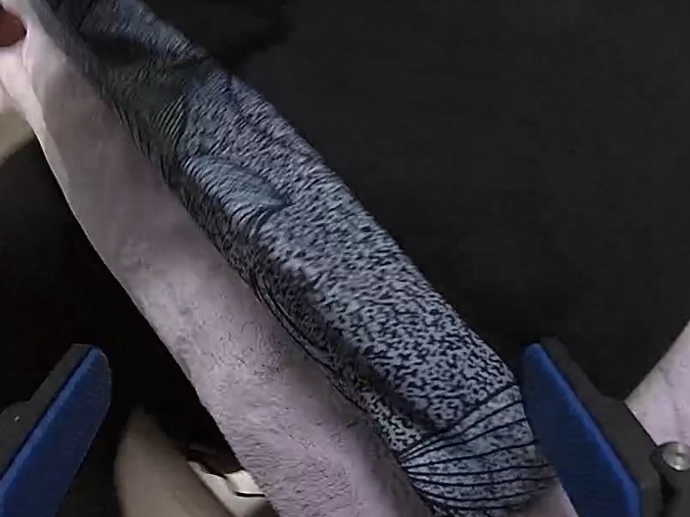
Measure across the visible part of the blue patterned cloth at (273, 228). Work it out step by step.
Actual span ≈ 3.3 cm
Endpoints: (231, 263), (337, 177)
Span in pixels = sqrt((337 - 231)^2 + (263 - 177)^2) = 136 px
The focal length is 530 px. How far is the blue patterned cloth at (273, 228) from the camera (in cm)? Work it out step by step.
Distance = focal length * actual span / span in pixels = 530 * 3.3 / 136 = 12.9 cm
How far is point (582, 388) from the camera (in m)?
0.082
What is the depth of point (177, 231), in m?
0.158
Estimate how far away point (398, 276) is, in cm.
11.4
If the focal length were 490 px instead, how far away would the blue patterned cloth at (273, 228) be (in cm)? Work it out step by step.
Distance = focal length * actual span / span in pixels = 490 * 3.3 / 136 = 11.9 cm
